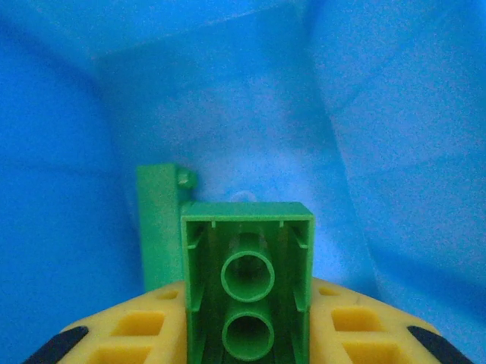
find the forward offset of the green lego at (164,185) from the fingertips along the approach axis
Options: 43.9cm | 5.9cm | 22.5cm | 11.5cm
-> 5.9cm
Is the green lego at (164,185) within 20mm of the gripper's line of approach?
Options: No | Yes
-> No
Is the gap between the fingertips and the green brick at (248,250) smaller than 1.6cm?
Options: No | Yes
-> No
